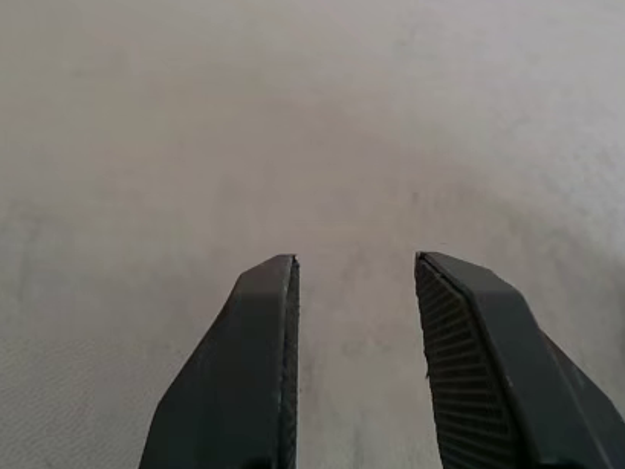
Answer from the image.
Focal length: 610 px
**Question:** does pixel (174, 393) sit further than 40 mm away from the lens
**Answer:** yes

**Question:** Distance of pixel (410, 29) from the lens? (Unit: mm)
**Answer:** ~195 mm

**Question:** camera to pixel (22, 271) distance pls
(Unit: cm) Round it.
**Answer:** ~10 cm

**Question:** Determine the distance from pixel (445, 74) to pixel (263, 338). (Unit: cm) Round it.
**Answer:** ~14 cm

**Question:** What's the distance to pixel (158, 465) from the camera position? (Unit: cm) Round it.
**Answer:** ~7 cm

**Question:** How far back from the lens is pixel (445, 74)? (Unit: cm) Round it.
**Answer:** ~19 cm

